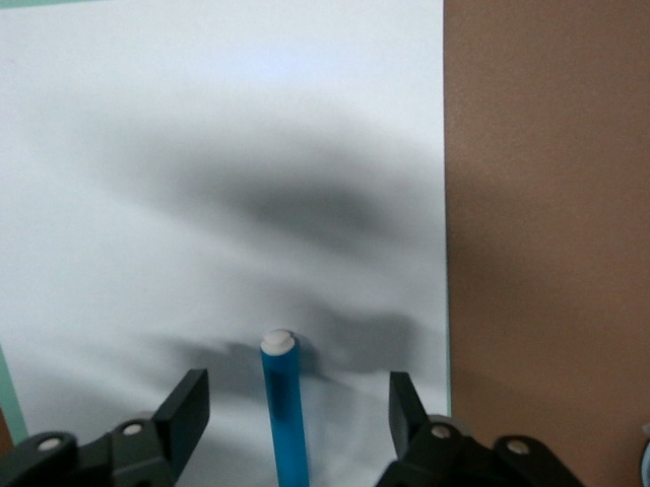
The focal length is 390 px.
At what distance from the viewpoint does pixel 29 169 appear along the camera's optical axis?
0.541 ft

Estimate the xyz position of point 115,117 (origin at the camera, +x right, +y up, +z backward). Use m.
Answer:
(-0.087, 0.052, -0.159)

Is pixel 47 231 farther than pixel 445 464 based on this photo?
Yes

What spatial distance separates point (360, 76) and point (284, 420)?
0.151 meters

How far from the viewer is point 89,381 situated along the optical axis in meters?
0.189

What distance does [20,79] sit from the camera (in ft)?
0.512

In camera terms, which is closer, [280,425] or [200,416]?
[200,416]

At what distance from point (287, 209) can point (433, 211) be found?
62mm

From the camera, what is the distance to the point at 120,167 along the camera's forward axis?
0.538 feet

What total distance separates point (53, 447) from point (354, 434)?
13.3cm

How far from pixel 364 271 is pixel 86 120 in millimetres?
132

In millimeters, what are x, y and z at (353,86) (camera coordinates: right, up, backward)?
(10, 63, -155)

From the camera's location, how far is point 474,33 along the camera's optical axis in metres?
0.152

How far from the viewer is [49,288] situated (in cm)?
17.8

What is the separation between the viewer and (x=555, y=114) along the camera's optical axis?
0.159 metres

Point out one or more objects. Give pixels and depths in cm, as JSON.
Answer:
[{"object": "blue marker", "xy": [281, 406], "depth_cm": 17.4}]

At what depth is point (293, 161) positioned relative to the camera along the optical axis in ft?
0.534

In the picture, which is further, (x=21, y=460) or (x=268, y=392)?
(x=268, y=392)
